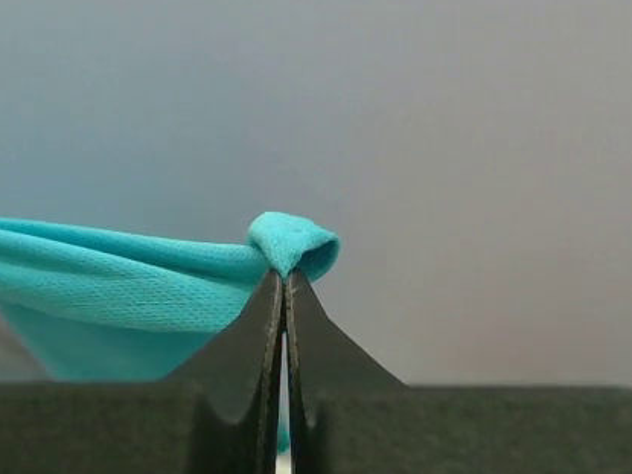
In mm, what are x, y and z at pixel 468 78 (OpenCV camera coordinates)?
(104, -108, 408)

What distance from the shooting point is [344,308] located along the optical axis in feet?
1.791

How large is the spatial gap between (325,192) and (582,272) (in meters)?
0.206

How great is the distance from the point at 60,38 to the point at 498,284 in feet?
1.343

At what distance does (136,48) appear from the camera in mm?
459

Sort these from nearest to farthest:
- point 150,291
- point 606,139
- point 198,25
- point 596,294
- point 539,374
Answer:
point 150,291 → point 606,139 → point 198,25 → point 596,294 → point 539,374

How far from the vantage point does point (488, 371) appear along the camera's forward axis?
542 millimetres

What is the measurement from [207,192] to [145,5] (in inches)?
6.35

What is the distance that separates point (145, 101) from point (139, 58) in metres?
0.036

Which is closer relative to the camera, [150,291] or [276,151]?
[150,291]

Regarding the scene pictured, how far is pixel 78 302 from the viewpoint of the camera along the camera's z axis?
170mm

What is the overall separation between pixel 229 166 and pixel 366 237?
5.04 inches

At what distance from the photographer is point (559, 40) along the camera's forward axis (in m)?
0.380

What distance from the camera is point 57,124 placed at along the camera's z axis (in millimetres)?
520

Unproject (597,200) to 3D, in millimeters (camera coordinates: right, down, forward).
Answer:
(199, -26, 430)

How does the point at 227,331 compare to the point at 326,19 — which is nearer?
the point at 227,331

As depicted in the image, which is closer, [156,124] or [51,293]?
[51,293]

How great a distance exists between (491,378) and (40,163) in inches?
18.09

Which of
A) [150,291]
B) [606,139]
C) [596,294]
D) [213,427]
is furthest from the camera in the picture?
[596,294]

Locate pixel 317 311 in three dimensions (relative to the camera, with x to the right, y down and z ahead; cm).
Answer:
(0.0, 1.4, 11.5)

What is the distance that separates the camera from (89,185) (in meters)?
0.548

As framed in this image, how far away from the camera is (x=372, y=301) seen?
0.534 meters

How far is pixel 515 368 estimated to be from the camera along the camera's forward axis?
53.3 cm
